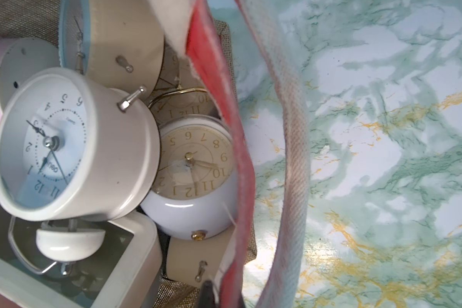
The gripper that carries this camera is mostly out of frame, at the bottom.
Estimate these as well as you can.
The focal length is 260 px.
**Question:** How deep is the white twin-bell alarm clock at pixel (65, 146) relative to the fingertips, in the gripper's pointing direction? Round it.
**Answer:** 7 cm.

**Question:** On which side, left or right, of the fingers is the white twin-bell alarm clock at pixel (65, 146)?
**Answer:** Left.

